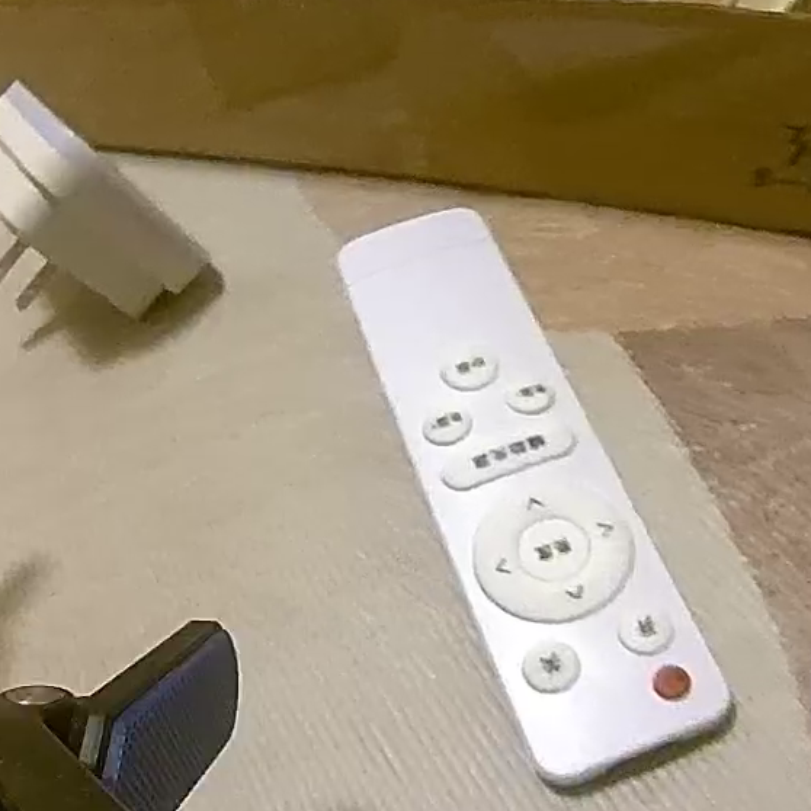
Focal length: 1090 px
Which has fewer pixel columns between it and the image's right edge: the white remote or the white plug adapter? the white remote
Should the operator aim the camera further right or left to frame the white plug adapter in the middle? left
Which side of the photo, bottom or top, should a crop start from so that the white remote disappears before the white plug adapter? bottom
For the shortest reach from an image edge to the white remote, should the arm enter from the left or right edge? right
